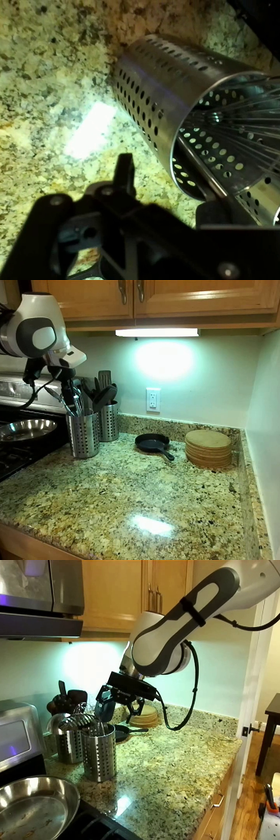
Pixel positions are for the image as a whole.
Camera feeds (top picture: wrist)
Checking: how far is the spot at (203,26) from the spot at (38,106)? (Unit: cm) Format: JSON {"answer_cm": 23.0}
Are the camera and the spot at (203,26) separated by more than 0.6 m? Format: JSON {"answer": false}
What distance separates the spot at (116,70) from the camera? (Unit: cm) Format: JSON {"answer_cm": 34.4}
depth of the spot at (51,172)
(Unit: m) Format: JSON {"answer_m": 0.394}
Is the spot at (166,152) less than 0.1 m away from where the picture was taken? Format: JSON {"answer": false}
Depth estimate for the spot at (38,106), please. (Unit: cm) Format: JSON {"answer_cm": 34.7}
